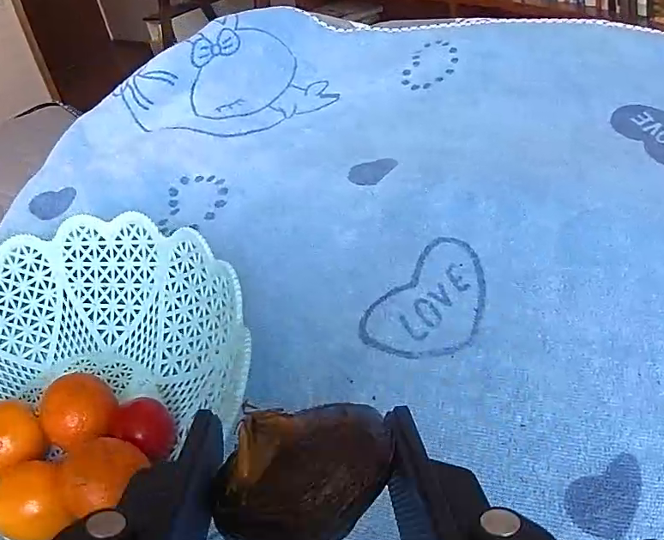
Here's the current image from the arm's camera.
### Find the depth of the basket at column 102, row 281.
28.5 cm

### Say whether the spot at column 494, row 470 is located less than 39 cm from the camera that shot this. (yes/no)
yes

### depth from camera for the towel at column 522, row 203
30.1 cm

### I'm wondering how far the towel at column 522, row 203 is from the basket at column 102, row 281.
25.1 cm

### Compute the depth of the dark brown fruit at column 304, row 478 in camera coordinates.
9.2 cm

